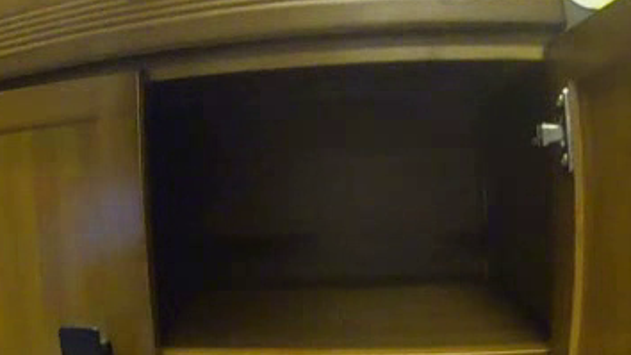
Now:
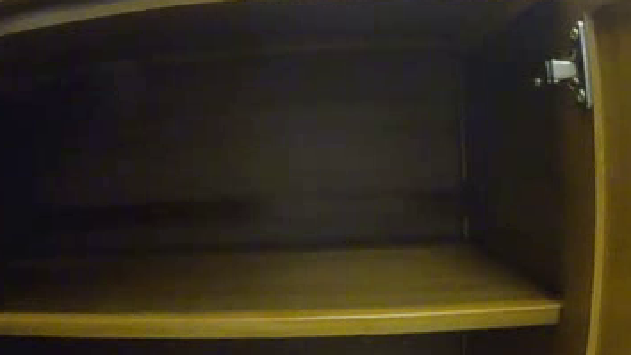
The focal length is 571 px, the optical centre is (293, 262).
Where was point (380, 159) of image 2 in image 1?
[408, 200]
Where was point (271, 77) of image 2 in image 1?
[306, 122]
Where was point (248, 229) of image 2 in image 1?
[284, 264]
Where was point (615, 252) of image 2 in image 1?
[593, 302]
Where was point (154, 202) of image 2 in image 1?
[196, 237]
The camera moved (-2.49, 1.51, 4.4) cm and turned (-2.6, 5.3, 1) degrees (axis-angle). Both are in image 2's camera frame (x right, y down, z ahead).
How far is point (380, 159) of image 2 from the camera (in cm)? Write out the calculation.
Match in image 1: (408, 200)
Lens distortion: too large to triangulate
Depth by eye ≈ 62.7 cm
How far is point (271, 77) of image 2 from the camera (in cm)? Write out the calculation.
Match in image 1: (306, 122)
Lens distortion: too large to triangulate
Depth by eye ≈ 61.7 cm
